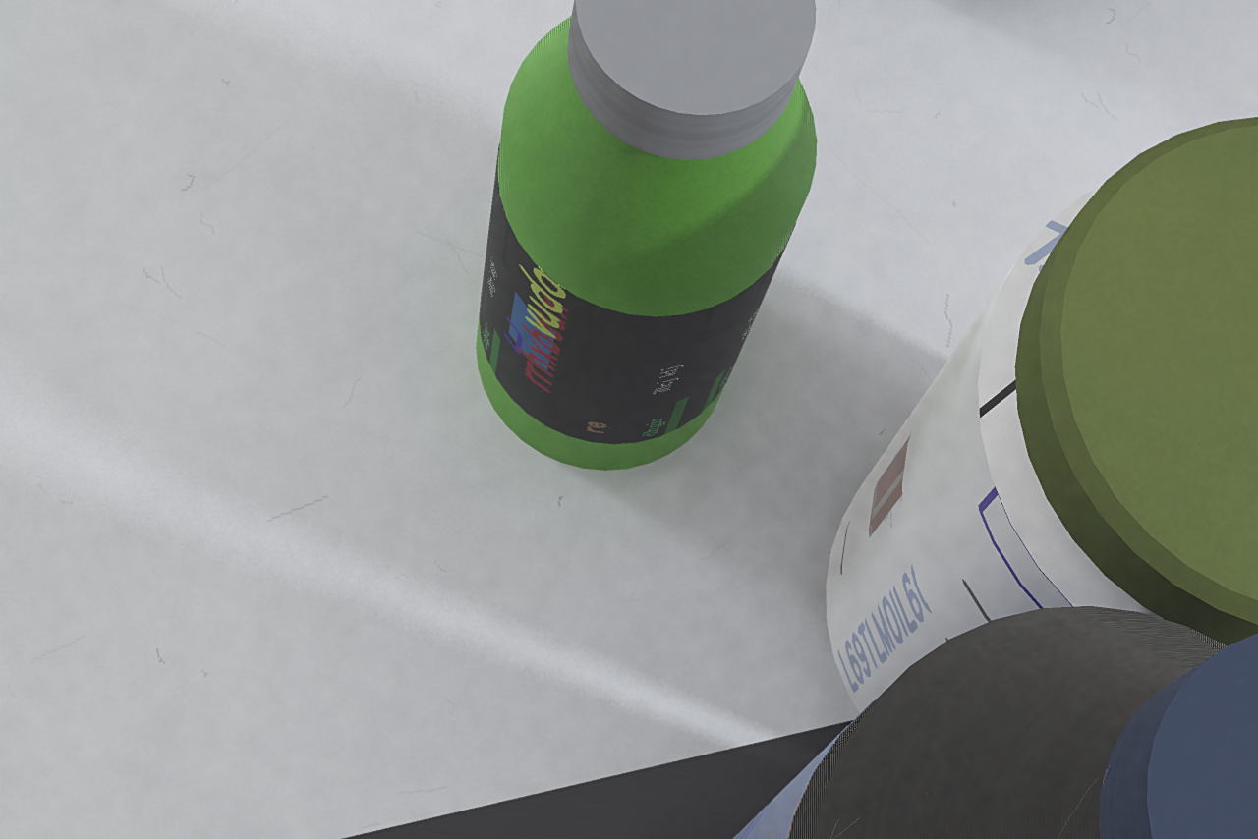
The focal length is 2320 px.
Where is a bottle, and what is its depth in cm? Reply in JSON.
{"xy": [640, 218], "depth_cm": 30.6}
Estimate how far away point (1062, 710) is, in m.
0.220
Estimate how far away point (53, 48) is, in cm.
41.1
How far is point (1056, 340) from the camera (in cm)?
27.2
